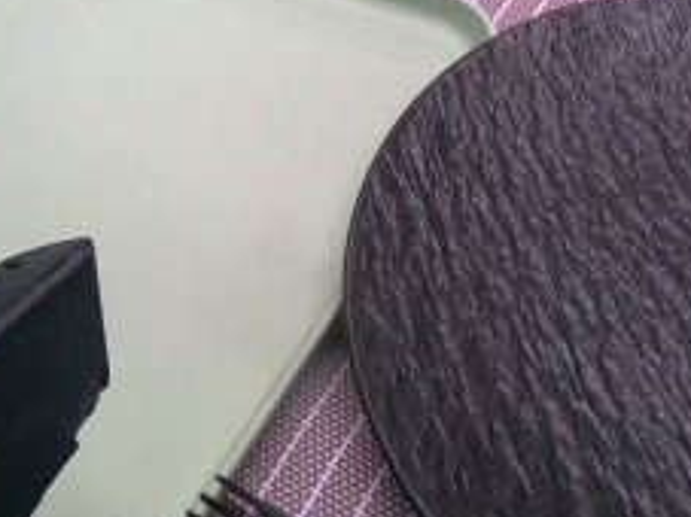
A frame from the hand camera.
> At what distance from the camera does the surface at (439, 515) appear (mm)? No need to be exact. Use a full sentence.
The distance between the camera and the surface at (439, 515) comes out to 153 mm.
> which one closer to camera, the plate at (686, 269) or the green tray at (16, 132)? Use a full sentence.
Weighing the plate at (686, 269) against the green tray at (16, 132) for camera distance, the nearer is the plate.
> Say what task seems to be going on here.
A gripper seems to be handling or arranging tableware, though the exact step isn't clear.
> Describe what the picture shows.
A dark, round plate with a rippled texture overlaps a pale green tray on a pinkish-purple woven surface with light stripes, with dark fork tines at the bottom and a black gripper part at the left.
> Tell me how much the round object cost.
I can't tell from the photo how much the round object cost.
